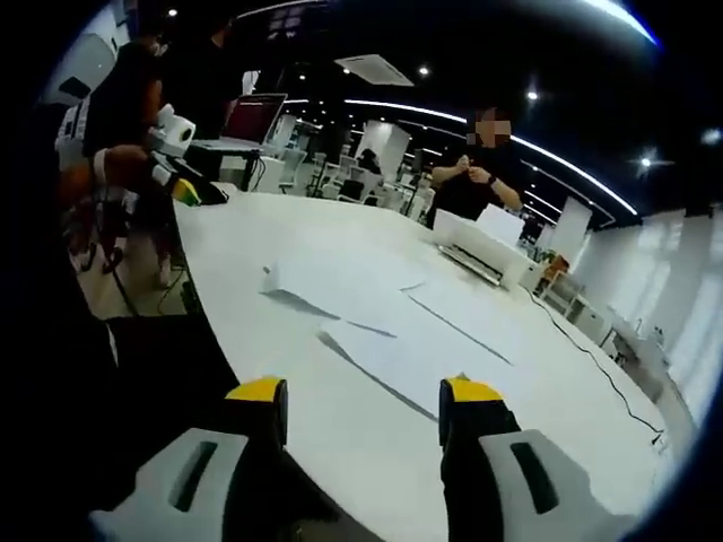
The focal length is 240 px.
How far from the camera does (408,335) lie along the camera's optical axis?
12.99 inches

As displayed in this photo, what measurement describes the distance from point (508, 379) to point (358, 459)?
28.3 centimetres

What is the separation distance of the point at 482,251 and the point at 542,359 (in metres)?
0.52

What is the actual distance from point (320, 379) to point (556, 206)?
20.862ft

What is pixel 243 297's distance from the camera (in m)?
0.28

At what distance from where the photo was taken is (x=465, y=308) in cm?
48.8

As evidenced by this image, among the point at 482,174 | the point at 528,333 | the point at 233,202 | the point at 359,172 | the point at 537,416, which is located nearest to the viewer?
the point at 537,416

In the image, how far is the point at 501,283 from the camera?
79.5 cm

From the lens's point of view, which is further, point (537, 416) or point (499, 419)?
point (537, 416)

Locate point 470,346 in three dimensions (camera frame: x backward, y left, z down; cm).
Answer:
(-35.8, -18.2, 12.1)

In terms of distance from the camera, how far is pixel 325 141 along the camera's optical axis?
14.814 feet

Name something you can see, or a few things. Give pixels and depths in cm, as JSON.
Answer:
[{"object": "white printer", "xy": [481, 250], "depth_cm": 82.9}]

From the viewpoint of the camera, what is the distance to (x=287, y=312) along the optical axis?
0.29 meters

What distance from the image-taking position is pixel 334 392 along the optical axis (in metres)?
0.21

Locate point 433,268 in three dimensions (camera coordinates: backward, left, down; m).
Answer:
(-0.656, -0.202, -0.017)

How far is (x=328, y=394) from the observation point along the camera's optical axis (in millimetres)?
203

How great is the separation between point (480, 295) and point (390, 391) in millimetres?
487

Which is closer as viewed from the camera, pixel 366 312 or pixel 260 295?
pixel 260 295
